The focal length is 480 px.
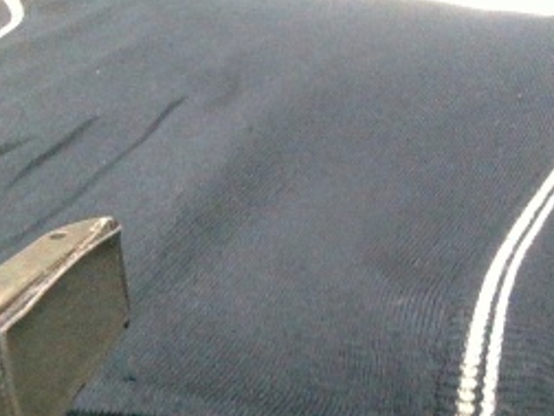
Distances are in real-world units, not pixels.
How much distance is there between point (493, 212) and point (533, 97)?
0.269 feet

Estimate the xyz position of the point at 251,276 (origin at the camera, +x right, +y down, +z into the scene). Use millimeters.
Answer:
(-8, 22, 156)

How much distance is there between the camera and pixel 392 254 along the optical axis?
15.6 cm

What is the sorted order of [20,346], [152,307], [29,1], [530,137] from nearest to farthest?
[20,346] → [152,307] → [530,137] → [29,1]

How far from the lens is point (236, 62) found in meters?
0.286

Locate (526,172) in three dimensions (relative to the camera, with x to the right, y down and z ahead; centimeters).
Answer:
(9.5, -1.3, 17.4)

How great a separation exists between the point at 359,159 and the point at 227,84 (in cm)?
10.3

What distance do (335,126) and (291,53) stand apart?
8.3 centimetres

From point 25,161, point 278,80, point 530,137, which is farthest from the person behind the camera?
point 278,80

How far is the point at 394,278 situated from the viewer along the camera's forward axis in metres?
0.148

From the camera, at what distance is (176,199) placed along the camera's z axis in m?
0.193

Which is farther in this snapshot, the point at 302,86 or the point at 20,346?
the point at 302,86

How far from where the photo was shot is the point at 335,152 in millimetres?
207

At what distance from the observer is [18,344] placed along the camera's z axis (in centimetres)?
6.5

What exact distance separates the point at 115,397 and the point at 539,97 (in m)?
0.207

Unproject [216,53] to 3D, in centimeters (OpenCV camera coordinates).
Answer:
(-3.6, -9.3, 29.6)

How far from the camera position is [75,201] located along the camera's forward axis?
203mm

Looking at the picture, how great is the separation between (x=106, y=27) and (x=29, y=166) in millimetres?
159

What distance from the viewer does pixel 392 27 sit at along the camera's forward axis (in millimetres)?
285

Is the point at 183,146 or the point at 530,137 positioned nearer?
the point at 530,137

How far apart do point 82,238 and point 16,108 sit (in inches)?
8.54

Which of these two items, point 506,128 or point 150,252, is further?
point 506,128

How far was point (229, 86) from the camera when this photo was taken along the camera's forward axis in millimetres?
266
